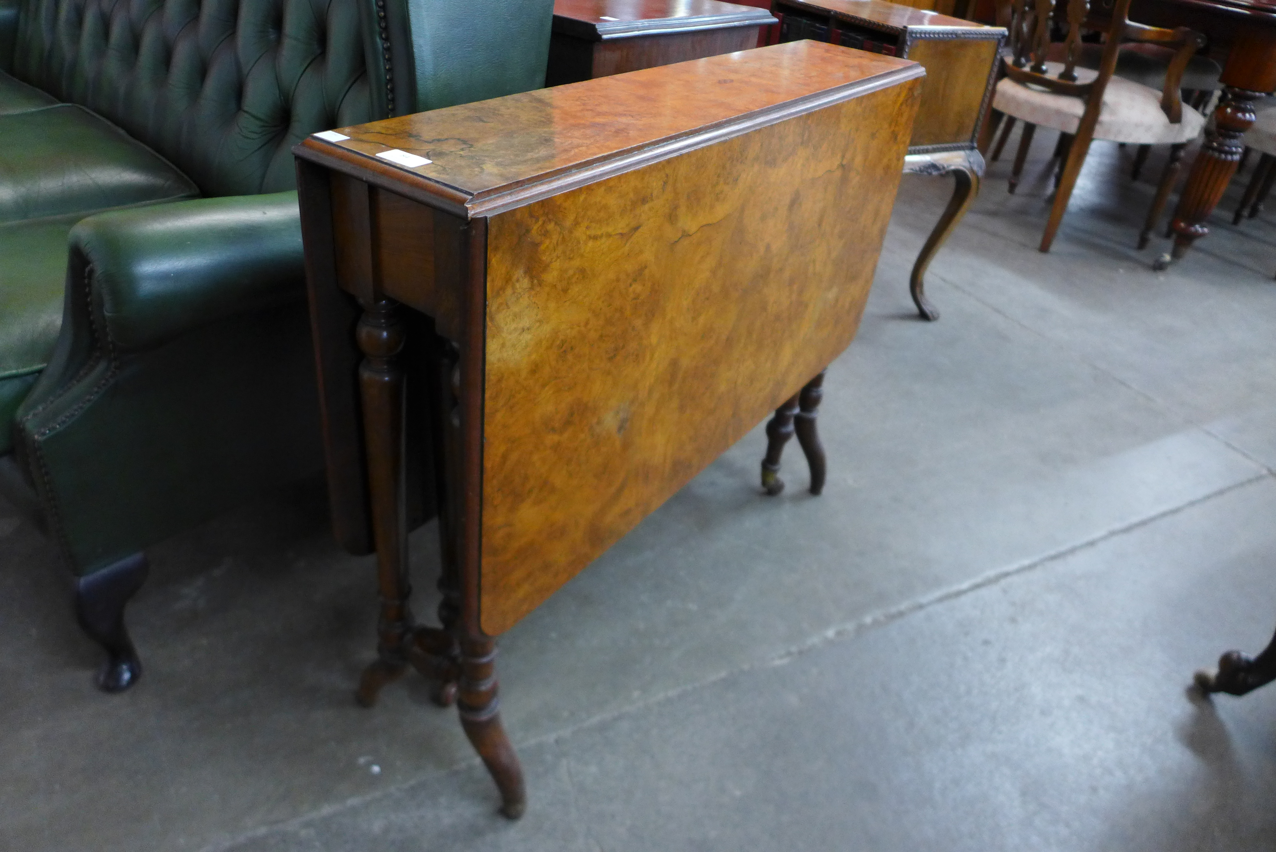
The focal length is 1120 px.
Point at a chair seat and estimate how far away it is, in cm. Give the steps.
Location: (1113, 119)
Endpoints: (996, 96), (1202, 126)
Size in the image = √((1202 - 996)² + (126 - 96)²) = 208 px
Physical size ≈ 49.1 cm
Distance = focal length · physical size / size in the image = 1120 · 49.1 / 208 = 264.4 cm
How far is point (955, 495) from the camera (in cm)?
179.7
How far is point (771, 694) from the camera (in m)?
1.38
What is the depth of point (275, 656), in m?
1.37
